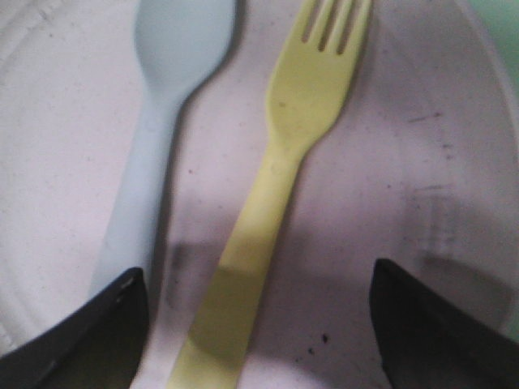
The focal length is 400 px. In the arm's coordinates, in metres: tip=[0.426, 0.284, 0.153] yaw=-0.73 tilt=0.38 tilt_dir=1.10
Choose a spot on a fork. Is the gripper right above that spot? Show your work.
Fork: at (310, 79)
Going straight down, the gripper lands at: (273, 276)
Error right in the picture: about 0.014 m
Error up in the picture: about 0.066 m
Picture right, in the arm's axes = (cos(yaw), sin(yaw)) = (cos(-0.73), sin(-0.73)) = (0.745, -0.667)
Picture up, in the arm's axes = (-sin(yaw), cos(yaw)) = (0.667, 0.745)
Move = error right * picture right + error up * picture up = 0.014 * (0.745, -0.667) + 0.066 * (0.667, 0.745) = (0.054, 0.040) m
Target = tip + move = (0.426, 0.284) + (0.054, 0.040) = (0.480, 0.324) m
Length of the move = sqrt(0.054^2 + 0.040^2) = 0.067 m
Lined up (within 0.02 m)? 0.067 >= 0.02, so no
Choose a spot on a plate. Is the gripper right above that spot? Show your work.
Plate: at (409, 182)
Going straight down, the gripper lands at: (273, 276)
Error right in the picture: about 0.047 m
Error up in the picture: about 0.031 m
Picture right, in the arm's axes = (cos(yaw), sin(yaw)) = (cos(-0.73), sin(-0.73)) = (0.745, -0.667)
Picture up, in the arm's axes = (-sin(yaw), cos(yaw)) = (0.667, 0.745)
Move = error right * picture right + error up * picture up = 0.047 * (0.745, -0.667) + 0.031 * (0.667, 0.745) = (0.056, -0.008) m
Target = tip + move = (0.426, 0.284) + (0.056, -0.008) = (0.482, 0.276) m
Length of the move = sqrt(0.056^2 + (-0.008)^2) = 0.057 m
Lined up (within 0.02 m)? 0.057 >= 0.02, so no
